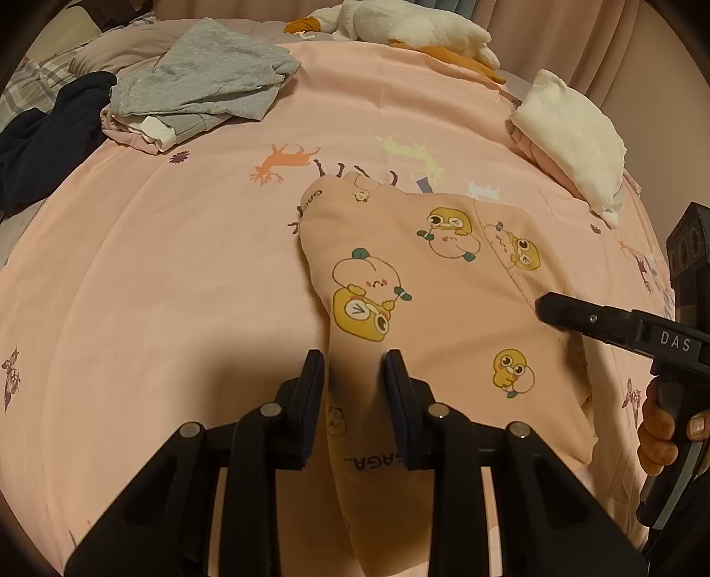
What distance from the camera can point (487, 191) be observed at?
0.916ft

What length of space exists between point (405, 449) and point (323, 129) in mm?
333

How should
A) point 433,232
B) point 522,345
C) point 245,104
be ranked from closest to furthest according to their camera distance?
1. point 522,345
2. point 433,232
3. point 245,104

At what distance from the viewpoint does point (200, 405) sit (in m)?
0.114

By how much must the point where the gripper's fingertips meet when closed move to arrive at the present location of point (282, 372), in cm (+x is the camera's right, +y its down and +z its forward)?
(-3.8, 0.8, 0.4)

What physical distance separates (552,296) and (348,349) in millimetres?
128

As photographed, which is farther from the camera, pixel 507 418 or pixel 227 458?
pixel 507 418

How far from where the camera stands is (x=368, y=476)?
0.311 ft

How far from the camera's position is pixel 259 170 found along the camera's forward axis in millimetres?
225

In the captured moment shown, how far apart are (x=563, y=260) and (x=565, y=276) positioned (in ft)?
0.442

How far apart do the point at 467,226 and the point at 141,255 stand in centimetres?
23.6

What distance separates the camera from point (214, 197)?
197mm

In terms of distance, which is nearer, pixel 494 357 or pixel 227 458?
pixel 227 458

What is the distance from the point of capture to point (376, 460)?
0.097 m

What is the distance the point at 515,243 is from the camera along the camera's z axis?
0.166m

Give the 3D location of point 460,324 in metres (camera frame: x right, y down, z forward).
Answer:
(0.056, 0.018, 0.137)

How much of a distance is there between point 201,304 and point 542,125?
52.4 centimetres

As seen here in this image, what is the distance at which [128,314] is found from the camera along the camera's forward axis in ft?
0.424

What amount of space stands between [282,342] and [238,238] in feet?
0.280

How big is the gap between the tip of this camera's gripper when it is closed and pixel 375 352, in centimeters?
1.7

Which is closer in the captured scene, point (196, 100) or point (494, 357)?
point (494, 357)

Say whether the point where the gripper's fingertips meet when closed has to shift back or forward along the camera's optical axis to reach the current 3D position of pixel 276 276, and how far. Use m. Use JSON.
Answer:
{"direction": "forward", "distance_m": 0.036}

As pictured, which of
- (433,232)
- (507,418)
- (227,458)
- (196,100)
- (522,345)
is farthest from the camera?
(196,100)

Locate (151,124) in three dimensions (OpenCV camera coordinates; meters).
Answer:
(-0.240, -0.195, 0.207)

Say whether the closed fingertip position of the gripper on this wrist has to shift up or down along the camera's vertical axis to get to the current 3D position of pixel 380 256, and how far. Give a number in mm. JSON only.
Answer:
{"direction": "up", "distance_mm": 53}

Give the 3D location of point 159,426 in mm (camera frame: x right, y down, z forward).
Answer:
(-103, 71, 101)

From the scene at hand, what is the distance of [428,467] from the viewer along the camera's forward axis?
6.5 centimetres
